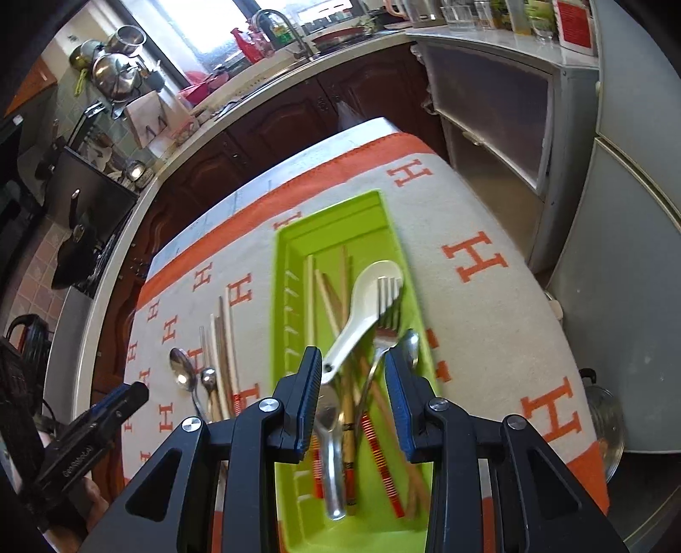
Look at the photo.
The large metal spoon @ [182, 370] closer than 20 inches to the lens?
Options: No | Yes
Yes
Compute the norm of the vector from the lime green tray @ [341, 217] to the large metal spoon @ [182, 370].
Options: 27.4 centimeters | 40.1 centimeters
27.4 centimeters
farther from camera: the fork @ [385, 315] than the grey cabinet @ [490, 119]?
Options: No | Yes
No
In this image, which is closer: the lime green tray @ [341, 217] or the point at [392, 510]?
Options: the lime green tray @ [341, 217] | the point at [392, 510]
the point at [392, 510]
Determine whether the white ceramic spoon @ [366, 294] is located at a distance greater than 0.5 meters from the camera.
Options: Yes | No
No
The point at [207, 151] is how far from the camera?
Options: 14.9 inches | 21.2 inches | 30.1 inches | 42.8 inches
30.1 inches
